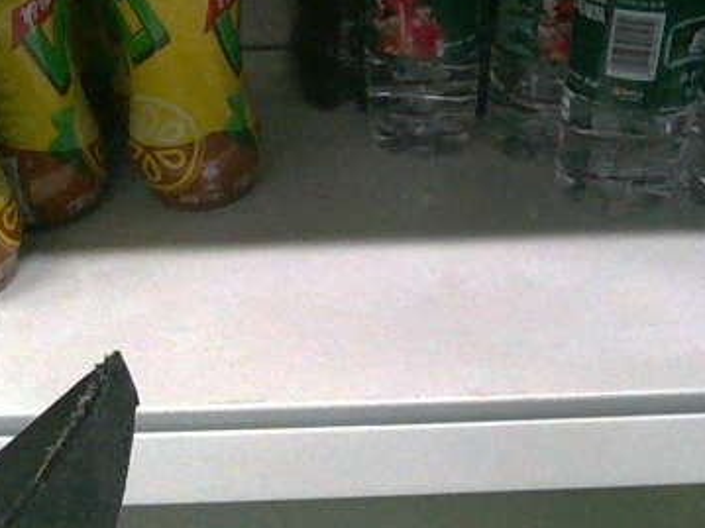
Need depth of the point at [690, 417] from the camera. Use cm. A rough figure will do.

29 cm

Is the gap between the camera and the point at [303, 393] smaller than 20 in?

Yes

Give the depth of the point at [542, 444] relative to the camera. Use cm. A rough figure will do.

29 cm

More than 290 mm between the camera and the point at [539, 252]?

Yes

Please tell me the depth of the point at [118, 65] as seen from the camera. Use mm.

382 mm

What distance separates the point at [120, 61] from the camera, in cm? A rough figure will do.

38 cm

